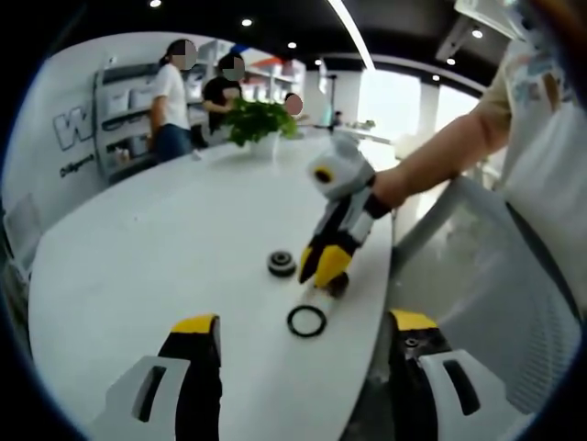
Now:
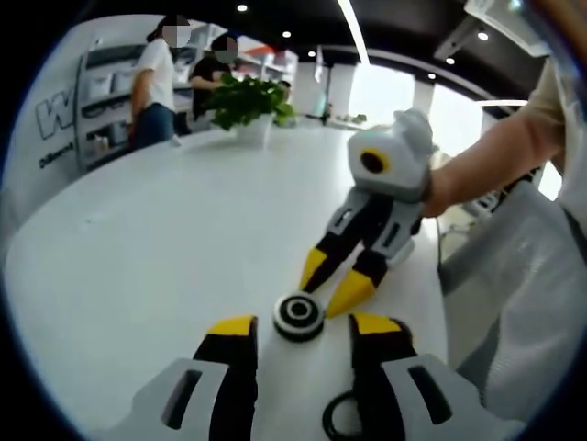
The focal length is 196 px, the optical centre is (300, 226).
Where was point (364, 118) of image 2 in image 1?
[373, 123]
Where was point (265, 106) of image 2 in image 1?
[272, 125]
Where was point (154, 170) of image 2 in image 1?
[183, 181]
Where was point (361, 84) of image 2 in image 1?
[368, 89]
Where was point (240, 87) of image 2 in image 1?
[250, 110]
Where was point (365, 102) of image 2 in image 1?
[373, 107]
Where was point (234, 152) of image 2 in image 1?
[248, 165]
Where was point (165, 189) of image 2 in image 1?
[196, 196]
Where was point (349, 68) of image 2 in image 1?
[356, 74]
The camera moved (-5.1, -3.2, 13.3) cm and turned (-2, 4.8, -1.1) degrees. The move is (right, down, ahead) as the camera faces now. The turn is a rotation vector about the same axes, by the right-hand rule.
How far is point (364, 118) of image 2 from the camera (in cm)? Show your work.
Same point in image 1: (373, 123)
Lens distortion: too large to triangulate
Depth by eye ≈ 347.2 cm
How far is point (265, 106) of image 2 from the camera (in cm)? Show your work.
Same point in image 1: (272, 125)
Lens distortion: too large to triangulate
Depth by eye ≈ 59.4 cm
